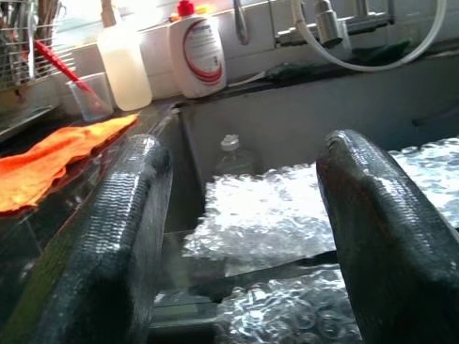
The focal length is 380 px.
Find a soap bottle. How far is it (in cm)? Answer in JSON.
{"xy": [198, 51], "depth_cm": 62.3}
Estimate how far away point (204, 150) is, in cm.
66.2
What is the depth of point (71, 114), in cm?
73.0
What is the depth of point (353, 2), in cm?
59.5
